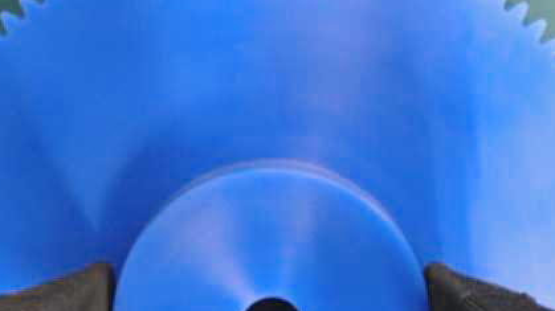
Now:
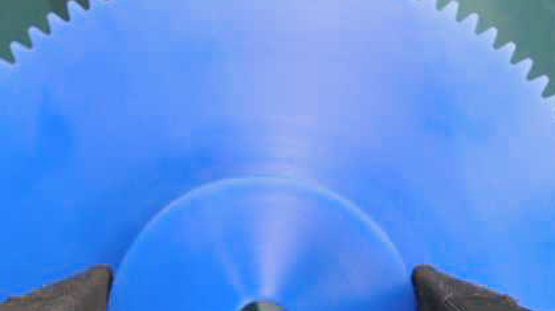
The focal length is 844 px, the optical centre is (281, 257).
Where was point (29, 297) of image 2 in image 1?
moved
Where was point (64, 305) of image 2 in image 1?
moved
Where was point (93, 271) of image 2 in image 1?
moved
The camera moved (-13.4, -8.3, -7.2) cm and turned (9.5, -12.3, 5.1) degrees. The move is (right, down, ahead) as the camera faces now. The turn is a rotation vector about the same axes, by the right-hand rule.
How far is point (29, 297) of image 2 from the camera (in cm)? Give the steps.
Same point in image 1: it moved, so can't triangulate
Estimated depth ≈ 14.5 cm
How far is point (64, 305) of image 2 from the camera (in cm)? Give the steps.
Same point in image 1: it moved, so can't triangulate
Estimated depth ≈ 14.0 cm
